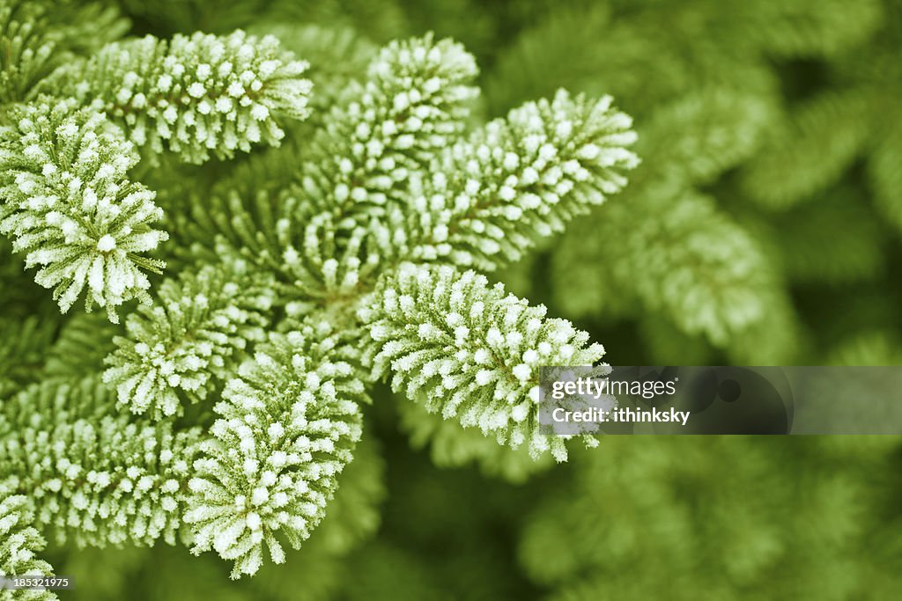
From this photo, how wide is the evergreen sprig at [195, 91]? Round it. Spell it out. four centimetres
